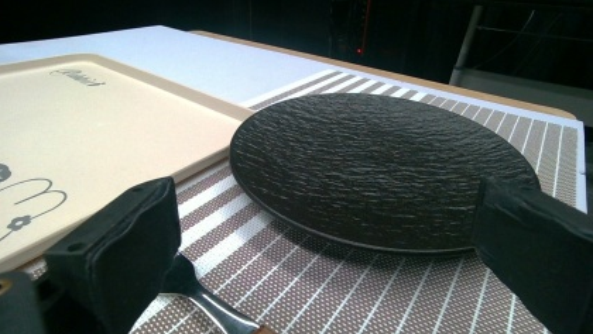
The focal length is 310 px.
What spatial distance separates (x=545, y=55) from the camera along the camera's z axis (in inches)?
54.14

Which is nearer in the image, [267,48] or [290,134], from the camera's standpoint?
[290,134]

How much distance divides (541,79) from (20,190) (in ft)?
6.047

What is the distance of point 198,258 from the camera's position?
165 millimetres

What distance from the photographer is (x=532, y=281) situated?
69mm

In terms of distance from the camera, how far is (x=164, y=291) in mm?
144

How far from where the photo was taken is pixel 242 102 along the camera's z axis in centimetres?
34.7

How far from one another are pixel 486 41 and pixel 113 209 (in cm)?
183.5

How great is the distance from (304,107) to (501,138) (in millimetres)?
167

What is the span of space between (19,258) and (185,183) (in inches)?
3.75

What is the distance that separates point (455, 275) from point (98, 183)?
232 mm

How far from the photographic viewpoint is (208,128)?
0.931 feet

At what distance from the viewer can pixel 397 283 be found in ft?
0.510

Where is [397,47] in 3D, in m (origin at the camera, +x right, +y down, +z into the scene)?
(0.580, -0.691, 1.760)

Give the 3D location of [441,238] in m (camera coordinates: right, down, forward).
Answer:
(0.074, 0.037, 0.156)

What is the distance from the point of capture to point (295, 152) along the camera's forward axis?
0.776 ft

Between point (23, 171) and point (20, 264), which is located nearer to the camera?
point (20, 264)

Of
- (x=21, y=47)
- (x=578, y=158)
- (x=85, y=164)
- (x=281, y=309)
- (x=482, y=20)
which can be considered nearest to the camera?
(x=281, y=309)

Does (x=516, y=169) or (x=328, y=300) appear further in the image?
(x=516, y=169)

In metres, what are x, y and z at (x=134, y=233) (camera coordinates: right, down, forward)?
(-0.036, 0.015, 0.068)

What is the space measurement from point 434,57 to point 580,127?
4.865ft

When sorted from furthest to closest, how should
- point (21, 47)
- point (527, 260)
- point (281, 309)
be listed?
point (21, 47)
point (281, 309)
point (527, 260)

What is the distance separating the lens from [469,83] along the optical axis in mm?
1500
